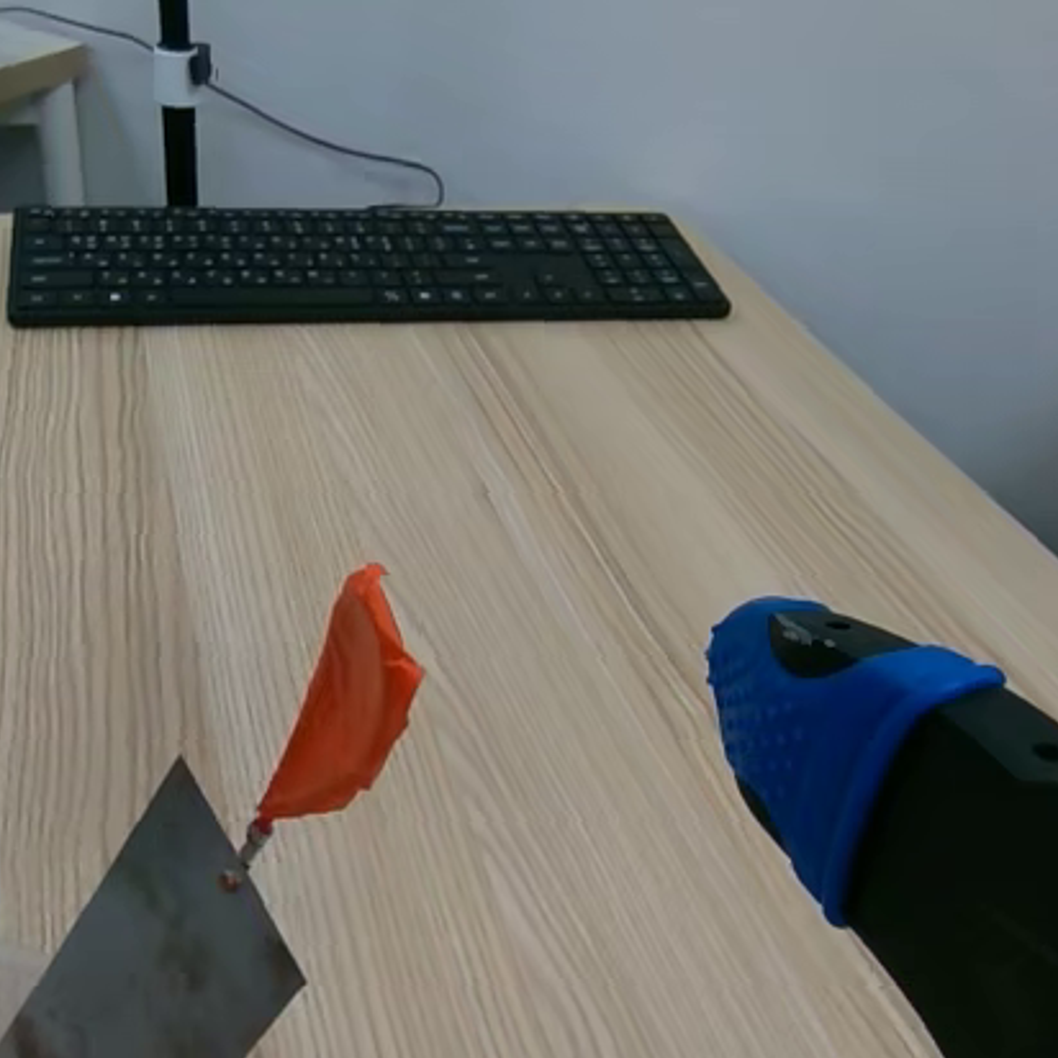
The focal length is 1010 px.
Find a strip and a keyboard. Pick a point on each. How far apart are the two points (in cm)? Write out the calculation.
Strip: at (111, 1028), depth: about 17.4 cm
Keyboard: at (368, 265), depth: about 57.9 cm
Difference across the image: about 27.4 cm
Depth difference = 57.9 - 17.4 = 40.5 cm
Total distance = sqrt(difference across the image^2 + depth difference^2) = sqrt(27.4^2 + 40.5^2) = 48.9 cm
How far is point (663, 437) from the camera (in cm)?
50.2
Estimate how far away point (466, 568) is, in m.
0.414
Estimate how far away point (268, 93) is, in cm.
81.0
